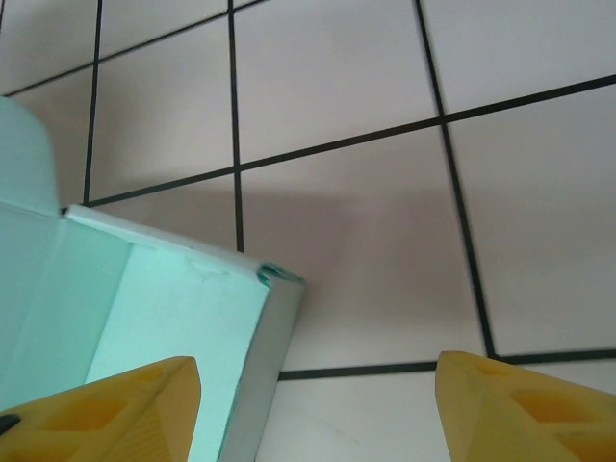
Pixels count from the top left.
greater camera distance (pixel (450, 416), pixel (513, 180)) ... pixel (513, 180)
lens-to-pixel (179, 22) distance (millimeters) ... 231
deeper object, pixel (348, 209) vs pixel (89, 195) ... pixel (89, 195)
